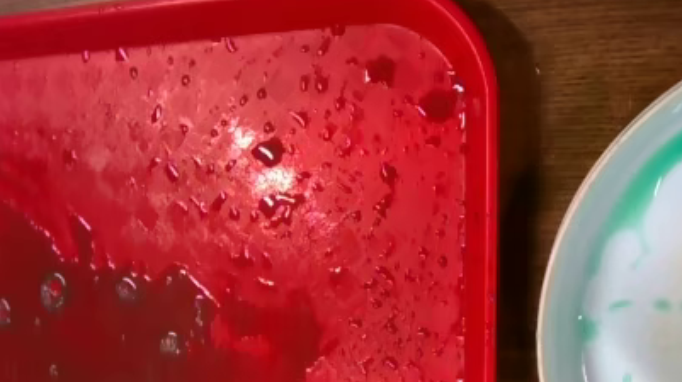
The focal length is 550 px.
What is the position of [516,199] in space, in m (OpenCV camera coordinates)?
(0.064, 0.003, 0.195)

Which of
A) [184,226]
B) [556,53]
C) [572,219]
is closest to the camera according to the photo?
[572,219]

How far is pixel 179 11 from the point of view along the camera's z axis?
23.3 centimetres

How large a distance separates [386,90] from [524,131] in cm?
5.4

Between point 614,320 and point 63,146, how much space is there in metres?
0.255

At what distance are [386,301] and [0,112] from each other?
0.217 m

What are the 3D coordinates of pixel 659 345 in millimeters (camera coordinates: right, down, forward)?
(108, 53, 173)

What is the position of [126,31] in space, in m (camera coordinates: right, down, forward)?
(-0.090, -0.067, 0.253)

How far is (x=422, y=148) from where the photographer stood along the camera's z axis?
8.12 inches

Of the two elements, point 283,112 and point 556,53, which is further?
point 283,112

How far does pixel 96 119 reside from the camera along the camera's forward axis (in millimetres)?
271

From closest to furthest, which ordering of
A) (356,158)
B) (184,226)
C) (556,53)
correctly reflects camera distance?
(556,53) < (356,158) < (184,226)

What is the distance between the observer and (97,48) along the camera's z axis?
0.267m

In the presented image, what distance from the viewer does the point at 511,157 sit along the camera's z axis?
19.5cm

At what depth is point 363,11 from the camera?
0.208 metres

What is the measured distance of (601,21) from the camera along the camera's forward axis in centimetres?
18.1

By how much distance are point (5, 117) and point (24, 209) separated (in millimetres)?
46

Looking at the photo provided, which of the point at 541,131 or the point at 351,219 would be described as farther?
the point at 351,219

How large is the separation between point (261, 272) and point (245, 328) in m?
0.027

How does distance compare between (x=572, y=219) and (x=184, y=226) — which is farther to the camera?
(x=184, y=226)

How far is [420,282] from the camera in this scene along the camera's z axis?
0.685 ft

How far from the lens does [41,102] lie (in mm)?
285
